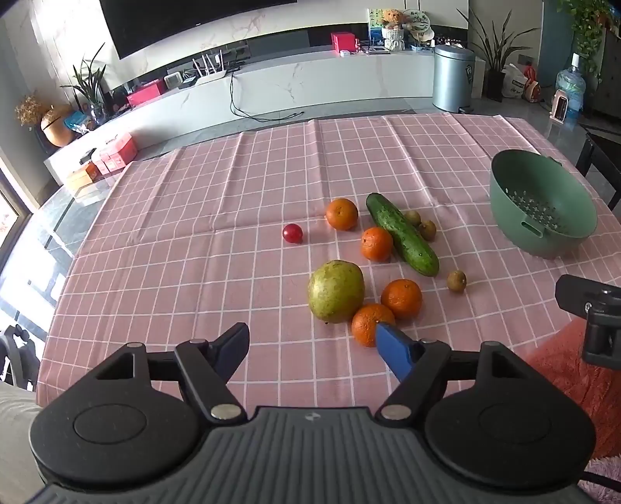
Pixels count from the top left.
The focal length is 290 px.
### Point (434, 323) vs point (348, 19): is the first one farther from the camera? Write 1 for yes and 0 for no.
0

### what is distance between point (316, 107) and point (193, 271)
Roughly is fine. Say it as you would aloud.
one thousand five hundred sixty-two millimetres

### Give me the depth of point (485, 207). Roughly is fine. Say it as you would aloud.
four hundred four millimetres

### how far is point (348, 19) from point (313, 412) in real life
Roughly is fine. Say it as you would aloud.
two thousand sixty-eight millimetres

